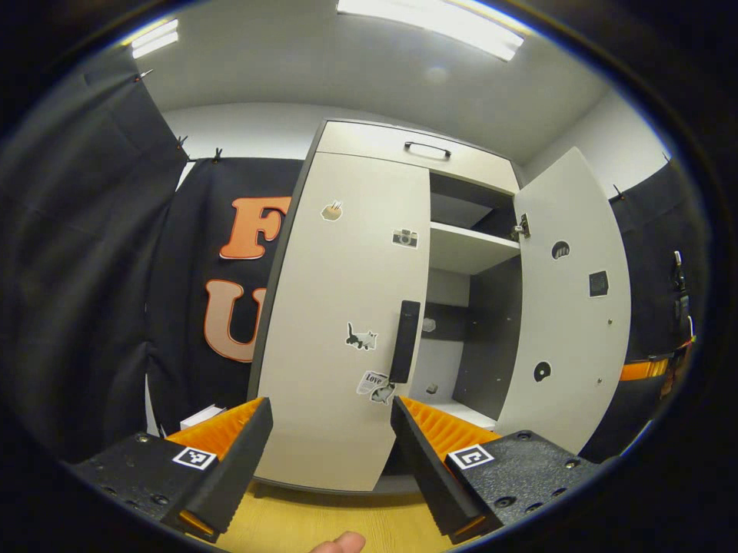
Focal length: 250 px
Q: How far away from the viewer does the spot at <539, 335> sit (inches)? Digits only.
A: 15.2
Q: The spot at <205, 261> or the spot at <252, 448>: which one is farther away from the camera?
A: spot at <205, 261>
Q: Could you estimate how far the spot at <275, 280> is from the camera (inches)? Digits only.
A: 14.8
